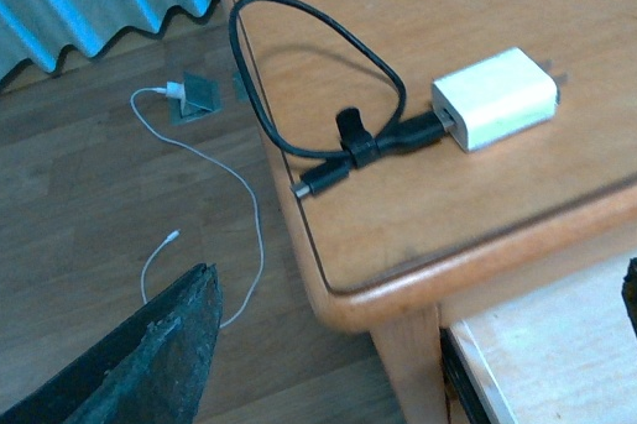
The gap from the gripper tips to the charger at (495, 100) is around 14.9 cm.
